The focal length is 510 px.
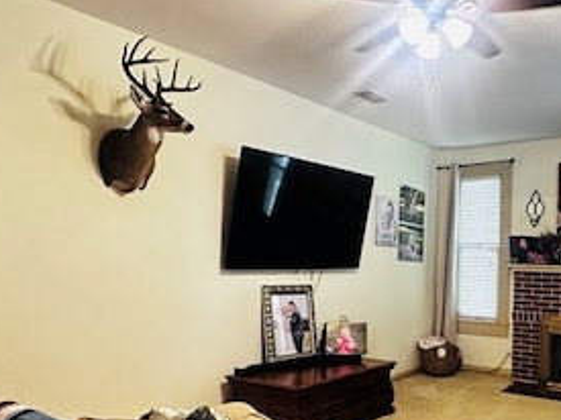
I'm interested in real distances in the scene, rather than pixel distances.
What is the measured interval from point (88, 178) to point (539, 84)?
3058mm

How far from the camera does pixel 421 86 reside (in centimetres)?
390

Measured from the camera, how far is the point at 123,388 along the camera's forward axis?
11.0ft

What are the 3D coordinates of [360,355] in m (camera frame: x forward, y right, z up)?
(4.30, 0.71, -1.28)

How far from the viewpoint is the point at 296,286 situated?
170 inches

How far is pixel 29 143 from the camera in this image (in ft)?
10.3

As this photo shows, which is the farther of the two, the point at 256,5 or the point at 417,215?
the point at 417,215

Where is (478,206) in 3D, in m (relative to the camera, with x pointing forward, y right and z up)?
(5.55, 2.29, 0.04)

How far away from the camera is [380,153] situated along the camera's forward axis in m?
5.16

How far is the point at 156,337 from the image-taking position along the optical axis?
3.52 m

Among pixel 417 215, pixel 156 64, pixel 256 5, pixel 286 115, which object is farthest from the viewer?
pixel 417 215

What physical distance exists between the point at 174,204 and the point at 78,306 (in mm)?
863

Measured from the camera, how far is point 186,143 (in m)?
3.77

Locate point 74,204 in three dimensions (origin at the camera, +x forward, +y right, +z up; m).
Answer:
(3.27, -1.08, 0.00)

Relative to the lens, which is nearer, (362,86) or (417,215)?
(362,86)

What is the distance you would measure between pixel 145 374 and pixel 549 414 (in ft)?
10.1

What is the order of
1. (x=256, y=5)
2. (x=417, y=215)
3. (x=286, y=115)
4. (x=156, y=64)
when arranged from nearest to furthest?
1. (x=256, y=5)
2. (x=156, y=64)
3. (x=286, y=115)
4. (x=417, y=215)

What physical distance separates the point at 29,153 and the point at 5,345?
997mm

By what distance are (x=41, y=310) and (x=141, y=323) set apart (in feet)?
1.86

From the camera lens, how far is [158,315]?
3548 mm

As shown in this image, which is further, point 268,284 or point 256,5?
point 268,284

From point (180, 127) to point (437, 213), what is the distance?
3.46 m

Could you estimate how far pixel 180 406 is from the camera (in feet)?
11.7
